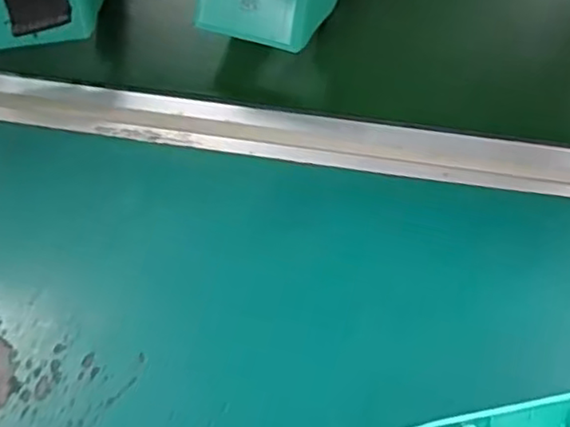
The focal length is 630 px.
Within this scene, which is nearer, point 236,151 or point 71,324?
point 71,324

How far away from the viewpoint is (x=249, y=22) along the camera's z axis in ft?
1.33

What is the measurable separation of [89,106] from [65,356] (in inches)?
6.35

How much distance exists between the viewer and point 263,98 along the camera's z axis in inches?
16.83

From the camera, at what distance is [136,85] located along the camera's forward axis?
442mm

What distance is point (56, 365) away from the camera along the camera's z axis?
347 millimetres

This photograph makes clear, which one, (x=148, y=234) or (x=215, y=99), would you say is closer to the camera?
(x=148, y=234)

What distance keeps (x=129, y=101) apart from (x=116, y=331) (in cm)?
15.0

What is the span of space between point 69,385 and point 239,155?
0.15 meters

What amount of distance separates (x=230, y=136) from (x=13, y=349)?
0.529 ft

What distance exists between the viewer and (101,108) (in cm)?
42.2

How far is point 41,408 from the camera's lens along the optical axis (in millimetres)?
338

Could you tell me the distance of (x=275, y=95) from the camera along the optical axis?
42.7 cm

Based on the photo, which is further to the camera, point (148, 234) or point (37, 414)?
point (148, 234)

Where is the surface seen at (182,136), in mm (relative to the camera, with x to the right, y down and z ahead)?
(-63, -49, 406)

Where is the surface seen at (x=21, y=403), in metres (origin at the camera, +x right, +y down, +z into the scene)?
(-0.124, 0.089, 0.341)

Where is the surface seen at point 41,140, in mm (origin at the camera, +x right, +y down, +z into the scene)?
(-151, -48, 423)

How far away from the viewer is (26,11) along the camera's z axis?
27.8 cm

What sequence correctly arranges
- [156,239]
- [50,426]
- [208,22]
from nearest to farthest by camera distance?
1. [50,426]
2. [156,239]
3. [208,22]

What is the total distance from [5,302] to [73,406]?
0.07 m

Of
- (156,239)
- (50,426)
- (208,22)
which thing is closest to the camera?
(50,426)

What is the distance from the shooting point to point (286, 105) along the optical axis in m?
0.43

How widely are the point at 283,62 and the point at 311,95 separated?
3.0 cm
